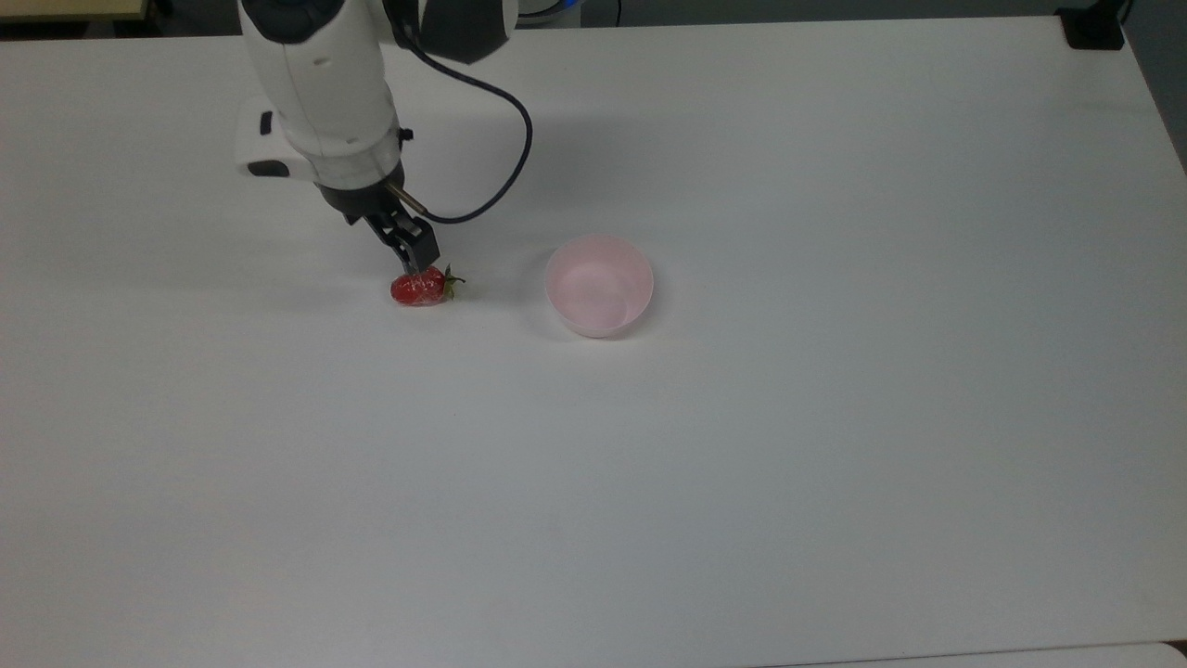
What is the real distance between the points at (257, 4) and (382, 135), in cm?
13.8
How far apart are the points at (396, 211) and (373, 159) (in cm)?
9.9
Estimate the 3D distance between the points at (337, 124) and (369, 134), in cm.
3.3
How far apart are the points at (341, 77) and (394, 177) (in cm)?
15.5
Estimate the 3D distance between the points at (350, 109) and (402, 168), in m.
0.139
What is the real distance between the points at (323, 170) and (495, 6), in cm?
18.3
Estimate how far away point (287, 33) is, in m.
0.520
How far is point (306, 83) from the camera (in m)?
0.547
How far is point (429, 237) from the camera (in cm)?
75.3
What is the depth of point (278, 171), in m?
0.658
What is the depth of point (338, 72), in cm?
54.9
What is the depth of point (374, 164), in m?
0.652
